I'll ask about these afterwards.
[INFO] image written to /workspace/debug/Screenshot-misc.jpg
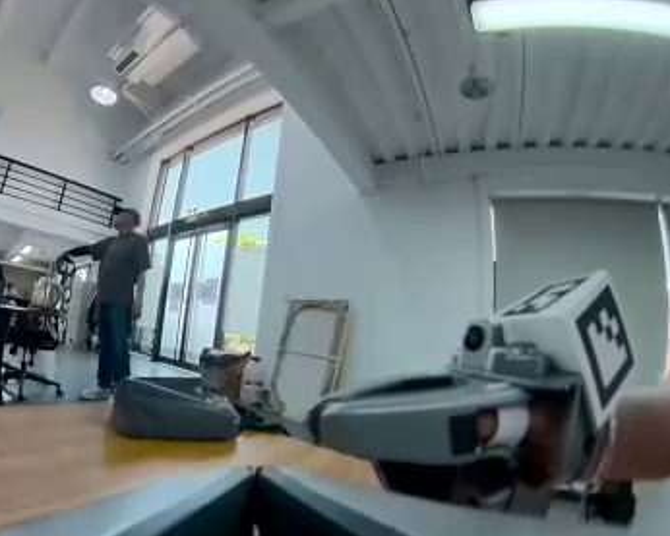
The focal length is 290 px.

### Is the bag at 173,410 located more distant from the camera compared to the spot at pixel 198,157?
No

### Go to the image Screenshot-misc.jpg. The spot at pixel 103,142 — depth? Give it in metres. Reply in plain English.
It's about 4.88 m away.

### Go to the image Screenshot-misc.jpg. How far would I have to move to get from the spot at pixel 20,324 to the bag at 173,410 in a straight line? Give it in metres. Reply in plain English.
2.14 m

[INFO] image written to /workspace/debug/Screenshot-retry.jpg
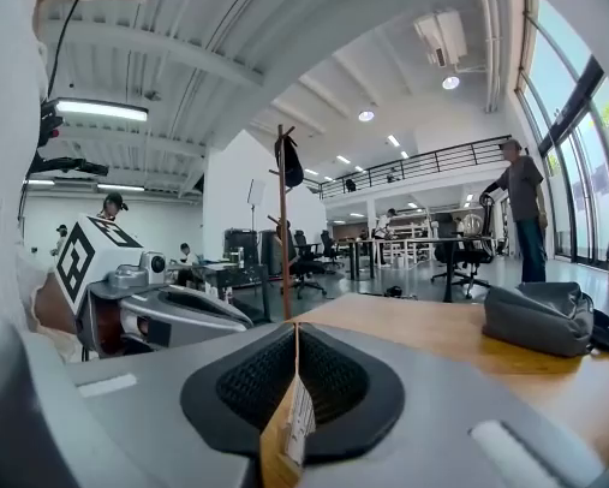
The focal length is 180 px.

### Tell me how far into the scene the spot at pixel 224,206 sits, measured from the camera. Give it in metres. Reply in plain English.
Approximately 2.82 m.

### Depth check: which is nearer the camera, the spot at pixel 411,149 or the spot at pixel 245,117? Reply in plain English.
The spot at pixel 245,117 is in front.

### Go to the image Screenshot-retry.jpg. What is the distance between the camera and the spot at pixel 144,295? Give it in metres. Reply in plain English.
Around 0.13 m.

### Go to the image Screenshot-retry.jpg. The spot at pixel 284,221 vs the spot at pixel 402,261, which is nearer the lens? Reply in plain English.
Should be the spot at pixel 284,221.

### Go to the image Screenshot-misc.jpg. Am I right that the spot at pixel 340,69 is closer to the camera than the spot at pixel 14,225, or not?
Yes

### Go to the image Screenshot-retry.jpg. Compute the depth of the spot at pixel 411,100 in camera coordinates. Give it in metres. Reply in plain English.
Maybe 4.27 m.

